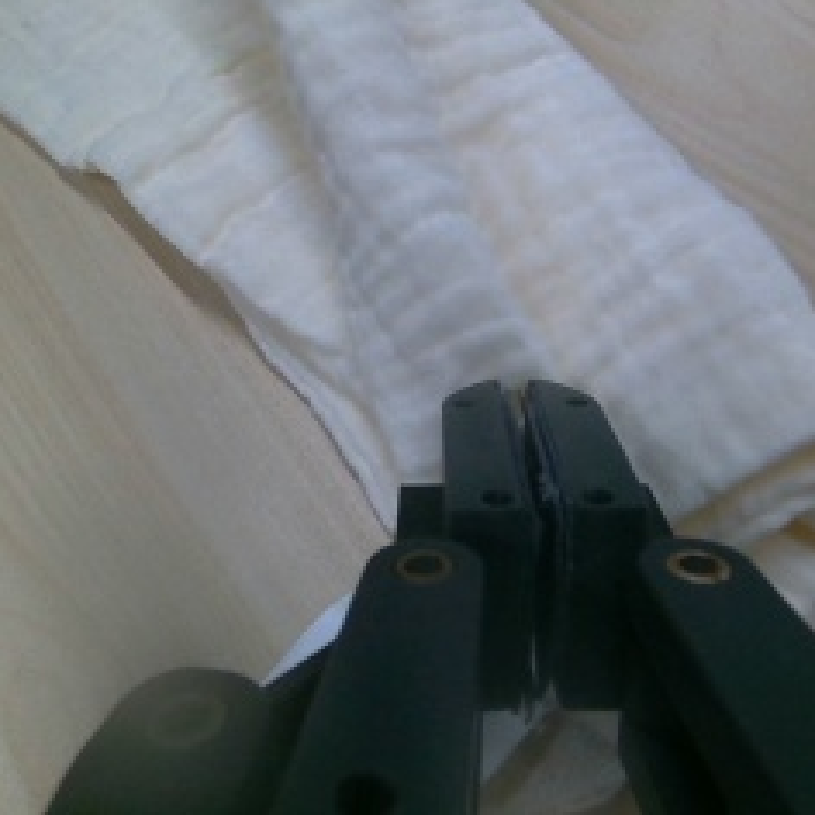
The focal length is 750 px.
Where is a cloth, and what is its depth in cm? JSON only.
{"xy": [385, 284], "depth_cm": 11.6}
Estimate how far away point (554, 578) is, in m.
0.077
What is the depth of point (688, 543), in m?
0.072
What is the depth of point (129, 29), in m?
0.174
